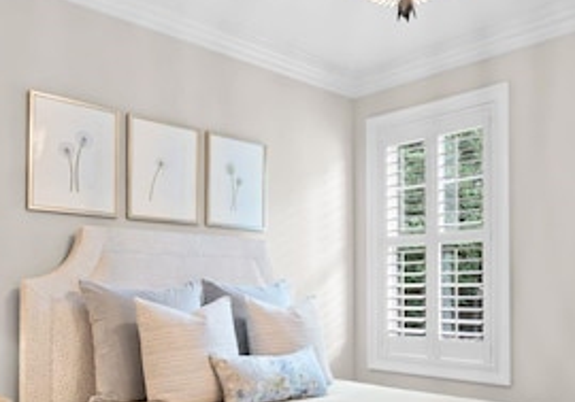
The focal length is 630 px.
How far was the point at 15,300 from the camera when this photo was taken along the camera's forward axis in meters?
2.71

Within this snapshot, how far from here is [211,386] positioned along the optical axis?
97.9 inches

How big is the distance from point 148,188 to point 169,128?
0.34 m

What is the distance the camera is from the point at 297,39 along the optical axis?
3.83m

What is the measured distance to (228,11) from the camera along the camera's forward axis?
3464mm

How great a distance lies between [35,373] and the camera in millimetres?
2615

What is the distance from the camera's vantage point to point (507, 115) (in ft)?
11.6

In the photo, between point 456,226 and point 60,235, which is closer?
point 60,235

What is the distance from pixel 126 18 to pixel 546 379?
112 inches

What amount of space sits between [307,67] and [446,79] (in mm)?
867

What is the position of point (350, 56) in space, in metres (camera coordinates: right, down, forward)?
(0.40, -0.89, 4.08)

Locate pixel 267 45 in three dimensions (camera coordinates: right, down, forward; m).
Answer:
(-0.11, -0.89, 3.85)

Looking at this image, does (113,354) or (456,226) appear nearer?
(113,354)

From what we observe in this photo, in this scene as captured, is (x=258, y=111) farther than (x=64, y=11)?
Yes

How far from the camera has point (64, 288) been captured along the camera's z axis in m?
2.77

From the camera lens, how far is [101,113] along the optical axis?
3.10 meters

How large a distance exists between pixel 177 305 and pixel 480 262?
1.82 meters

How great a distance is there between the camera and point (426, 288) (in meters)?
3.87

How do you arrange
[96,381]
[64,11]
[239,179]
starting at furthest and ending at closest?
1. [239,179]
2. [64,11]
3. [96,381]

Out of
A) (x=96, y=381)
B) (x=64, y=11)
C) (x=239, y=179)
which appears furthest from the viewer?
(x=239, y=179)

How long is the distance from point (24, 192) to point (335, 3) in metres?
1.80

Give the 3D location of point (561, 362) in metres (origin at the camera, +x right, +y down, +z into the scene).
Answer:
(1.43, 0.85, 3.17)

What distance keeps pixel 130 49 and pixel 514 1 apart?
1.95 meters
